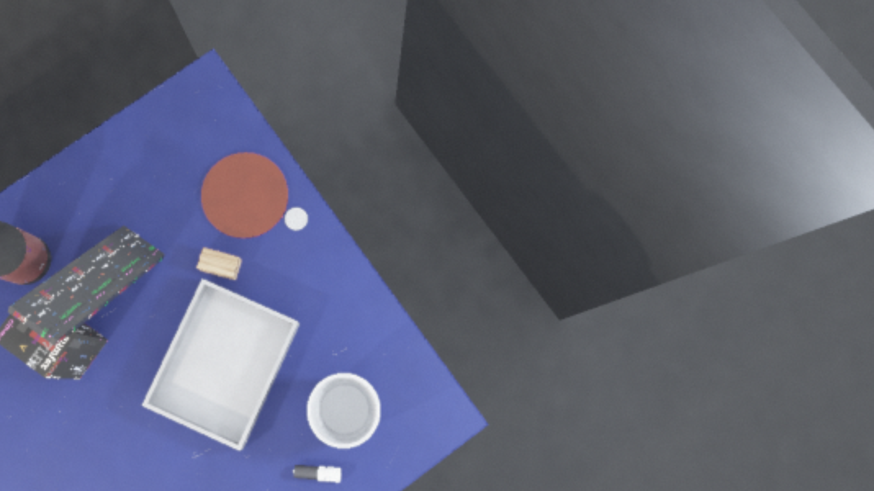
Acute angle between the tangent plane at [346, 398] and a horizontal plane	0 degrees
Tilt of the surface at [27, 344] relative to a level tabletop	0 degrees
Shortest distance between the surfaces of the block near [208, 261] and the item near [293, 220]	6.5 cm
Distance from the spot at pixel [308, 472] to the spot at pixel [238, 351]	15.2 cm
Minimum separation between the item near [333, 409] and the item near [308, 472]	3.3 cm
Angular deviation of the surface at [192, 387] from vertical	90 degrees
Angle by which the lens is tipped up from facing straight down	9 degrees
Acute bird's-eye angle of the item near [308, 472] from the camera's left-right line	4 degrees
